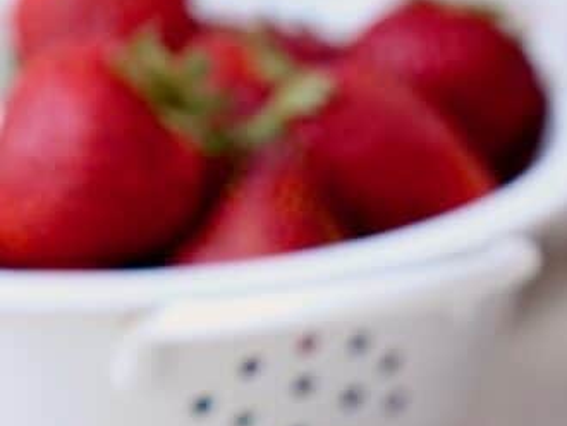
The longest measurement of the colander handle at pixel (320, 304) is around 2.9 inches.
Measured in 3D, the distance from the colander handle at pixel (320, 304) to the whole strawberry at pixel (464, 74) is 3.6 inches.
